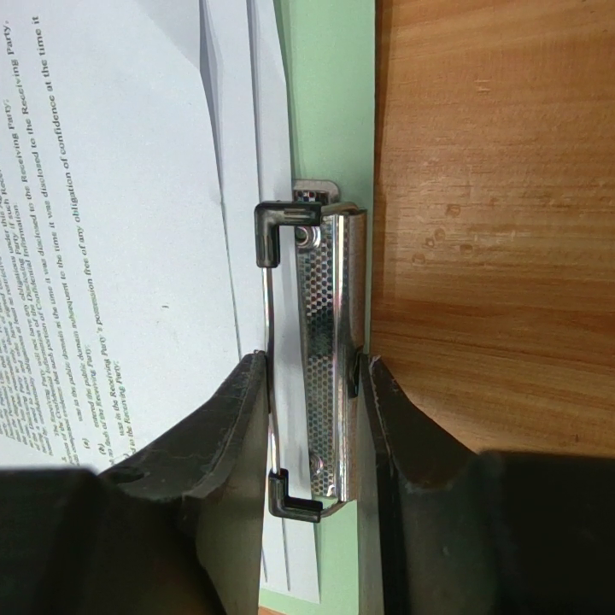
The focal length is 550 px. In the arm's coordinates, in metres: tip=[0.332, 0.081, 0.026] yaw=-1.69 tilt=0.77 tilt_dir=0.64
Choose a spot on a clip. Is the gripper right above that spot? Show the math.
Clip: at (330, 320)
Spot straight below the gripper: (306, 369)
Error right in the picture: about 0.008 m
Error up in the picture: about 0.016 m
Picture right, in the arm's axes = (cos(yaw), sin(yaw)) = (cos(-1.69), sin(-1.69)) = (-0.119, -0.993)
Picture up, in the arm's axes = (-sin(yaw), cos(yaw)) = (0.993, -0.119)
Move = error right * picture right + error up * picture up = 0.008 * (-0.119, -0.993) + 0.016 * (0.993, -0.119) = (0.015, -0.010) m
Target = tip + move = (0.332, 0.081) + (0.015, -0.010) = (0.347, 0.071) m
Distance to move = sqrt(0.015^2 + (-0.010)^2) = 0.018 m
Lined up (within 0.02 m)? 0.018 < 0.02, so yes
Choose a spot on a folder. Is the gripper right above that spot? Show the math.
Folder: at (330, 77)
Spot straight below the gripper: (306, 369)
Error right in the picture: about 0.003 m
Error up in the picture: about 0.074 m
Picture right, in the arm's axes = (cos(yaw), sin(yaw)) = (cos(-1.69), sin(-1.69)) = (-0.119, -0.993)
Picture up, in the arm's axes = (-sin(yaw), cos(yaw)) = (0.993, -0.119)
Move = error right * picture right + error up * picture up = 0.003 * (-0.119, -0.993) + 0.074 * (0.993, -0.119) = (0.073, -0.012) m
Target = tip + move = (0.332, 0.081) + (0.073, -0.012) = (0.405, 0.069) m
Distance to move = sqrt(0.073^2 + (-0.012)^2) = 0.074 m
Lined up (within 0.02 m)? 0.074 >= 0.02, so no
